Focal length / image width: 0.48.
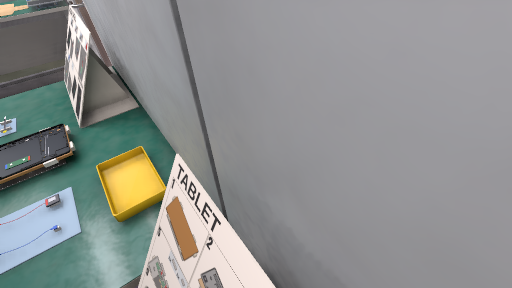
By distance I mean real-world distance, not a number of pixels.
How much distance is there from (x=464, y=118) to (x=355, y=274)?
0.497ft

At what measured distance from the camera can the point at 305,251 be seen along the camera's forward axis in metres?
0.254

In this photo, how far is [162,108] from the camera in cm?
57.9

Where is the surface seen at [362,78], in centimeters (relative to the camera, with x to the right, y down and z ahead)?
(4.7, -2.9, 11.3)

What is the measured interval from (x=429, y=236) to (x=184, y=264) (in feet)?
0.913

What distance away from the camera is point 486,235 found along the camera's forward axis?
0.098 meters

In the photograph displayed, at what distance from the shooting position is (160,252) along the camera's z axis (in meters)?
0.365

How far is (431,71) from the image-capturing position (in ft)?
0.292

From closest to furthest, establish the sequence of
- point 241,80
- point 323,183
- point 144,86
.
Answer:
point 323,183
point 241,80
point 144,86

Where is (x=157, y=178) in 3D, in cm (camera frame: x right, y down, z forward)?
(-25.0, 8.8, 64.3)

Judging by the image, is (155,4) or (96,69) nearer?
(155,4)

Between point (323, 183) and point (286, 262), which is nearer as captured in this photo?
point (323, 183)

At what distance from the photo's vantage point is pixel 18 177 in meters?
0.671

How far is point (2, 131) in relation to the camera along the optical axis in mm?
819

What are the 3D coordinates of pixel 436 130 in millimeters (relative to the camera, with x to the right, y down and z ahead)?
(69, -5, 96)

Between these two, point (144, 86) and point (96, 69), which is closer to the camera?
point (144, 86)

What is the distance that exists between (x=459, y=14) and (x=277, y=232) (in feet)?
0.877

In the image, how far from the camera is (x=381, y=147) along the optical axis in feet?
0.397

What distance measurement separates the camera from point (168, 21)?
290mm

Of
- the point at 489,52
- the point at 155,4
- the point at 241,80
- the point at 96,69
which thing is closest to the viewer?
the point at 489,52

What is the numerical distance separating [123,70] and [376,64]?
98.3 centimetres

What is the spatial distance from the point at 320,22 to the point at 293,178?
0.123m

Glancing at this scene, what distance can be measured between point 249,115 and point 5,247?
643mm
